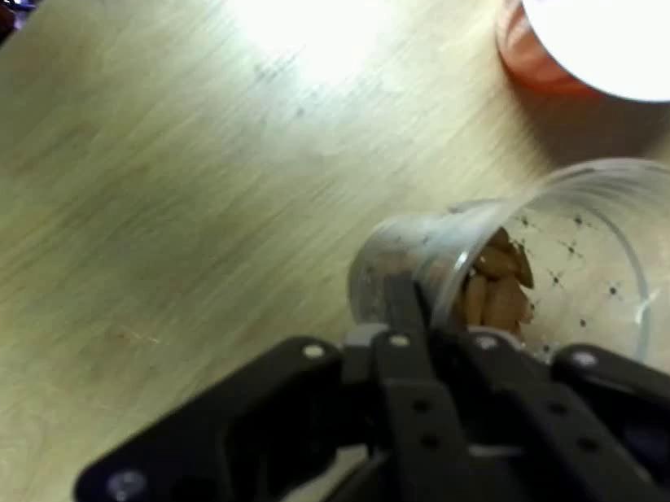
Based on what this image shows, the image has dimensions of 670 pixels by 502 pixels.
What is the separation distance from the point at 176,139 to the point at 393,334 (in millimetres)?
243

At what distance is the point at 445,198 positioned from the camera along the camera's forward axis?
1.102ft

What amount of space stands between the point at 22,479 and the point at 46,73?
0.247 metres

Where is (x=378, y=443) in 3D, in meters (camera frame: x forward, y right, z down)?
(0.104, 0.007, 0.033)

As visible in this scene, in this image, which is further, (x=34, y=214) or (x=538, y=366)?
(x=34, y=214)

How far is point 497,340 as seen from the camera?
0.131 m

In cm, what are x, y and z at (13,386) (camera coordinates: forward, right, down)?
(35.1, -19.7, 8.3)

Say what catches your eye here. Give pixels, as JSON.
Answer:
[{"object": "red cup", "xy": [535, 52]}]

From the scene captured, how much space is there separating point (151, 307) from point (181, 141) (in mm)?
98

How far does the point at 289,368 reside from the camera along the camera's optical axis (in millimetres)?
114

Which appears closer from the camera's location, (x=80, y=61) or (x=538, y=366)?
(x=538, y=366)

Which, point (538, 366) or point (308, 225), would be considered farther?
point (308, 225)

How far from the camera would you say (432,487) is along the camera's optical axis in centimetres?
7.8

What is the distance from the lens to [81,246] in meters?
0.342

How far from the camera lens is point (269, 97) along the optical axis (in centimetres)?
33.2

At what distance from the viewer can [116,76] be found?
332 millimetres

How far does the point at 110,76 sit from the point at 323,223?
147 mm

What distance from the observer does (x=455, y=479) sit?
0.263 ft
